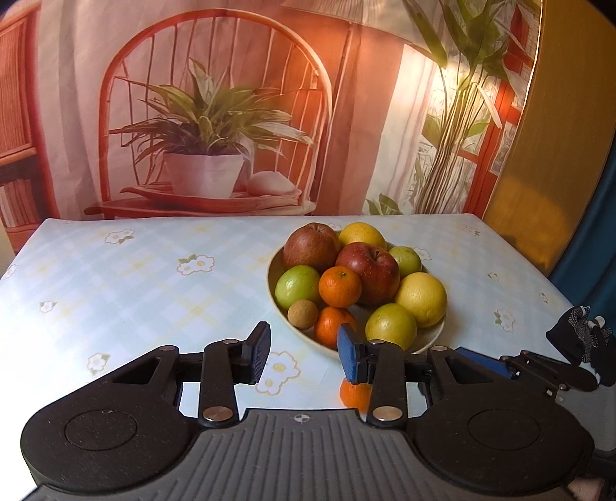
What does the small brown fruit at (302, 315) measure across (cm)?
approx. 2.5 centimeters
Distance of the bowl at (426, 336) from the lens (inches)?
approx. 10.1 inches
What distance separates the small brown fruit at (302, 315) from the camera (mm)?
approx. 237 millimeters
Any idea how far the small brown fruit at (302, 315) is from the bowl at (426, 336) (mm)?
approx. 127 millimeters
